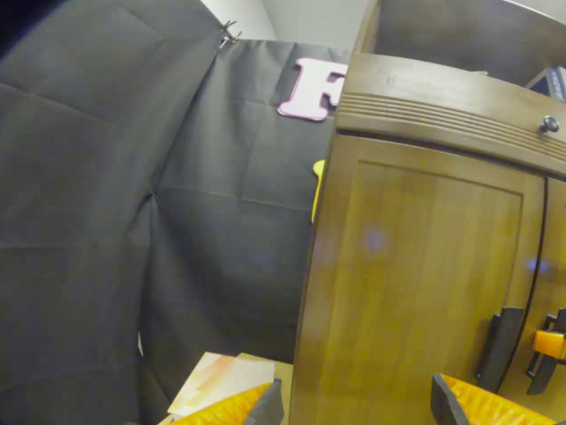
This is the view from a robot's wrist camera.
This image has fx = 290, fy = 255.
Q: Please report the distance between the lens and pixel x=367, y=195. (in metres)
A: 0.135
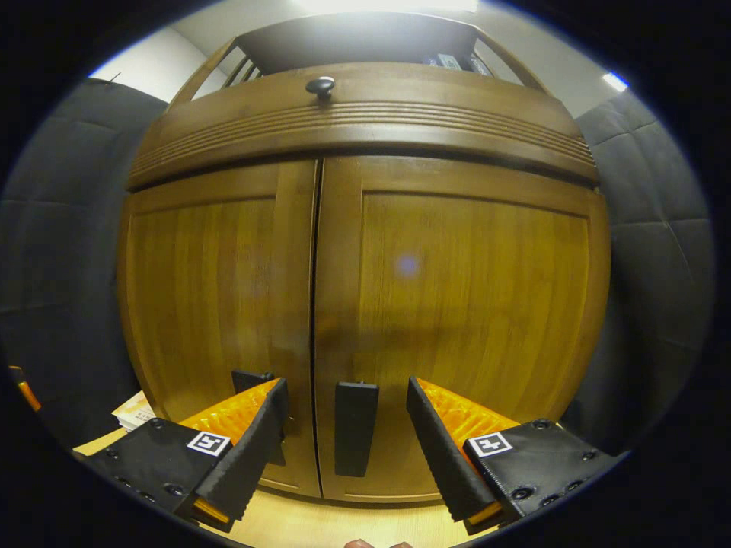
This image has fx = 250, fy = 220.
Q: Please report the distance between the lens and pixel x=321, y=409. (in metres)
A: 0.179
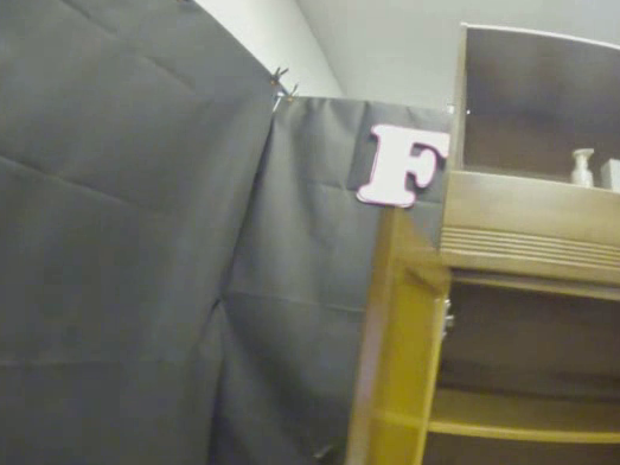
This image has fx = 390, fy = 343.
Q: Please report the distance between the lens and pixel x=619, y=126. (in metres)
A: 0.687
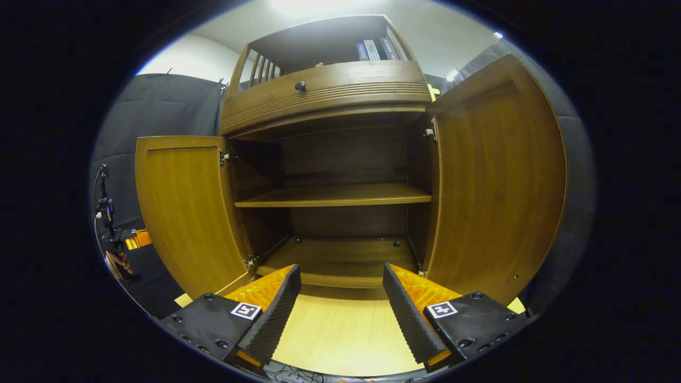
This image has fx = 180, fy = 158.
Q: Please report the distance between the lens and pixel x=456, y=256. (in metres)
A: 0.213
